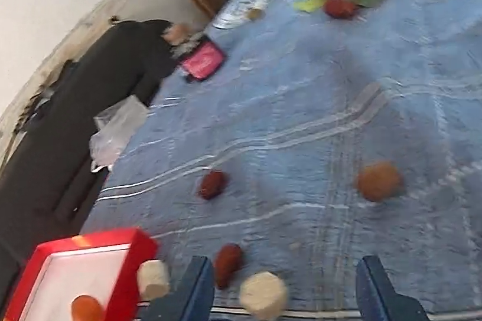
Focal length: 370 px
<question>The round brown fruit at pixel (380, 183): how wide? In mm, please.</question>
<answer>27 mm</answer>
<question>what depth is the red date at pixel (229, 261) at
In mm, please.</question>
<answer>Its depth is about 237 mm.</answer>
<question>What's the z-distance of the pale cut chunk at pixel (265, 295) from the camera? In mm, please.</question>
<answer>Somewhere near 198 mm.</answer>
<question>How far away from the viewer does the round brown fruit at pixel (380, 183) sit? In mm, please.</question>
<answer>Close to 199 mm.</answer>
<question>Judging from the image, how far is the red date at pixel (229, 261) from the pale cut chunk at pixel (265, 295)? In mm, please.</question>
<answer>Roughly 48 mm in a straight line.</answer>
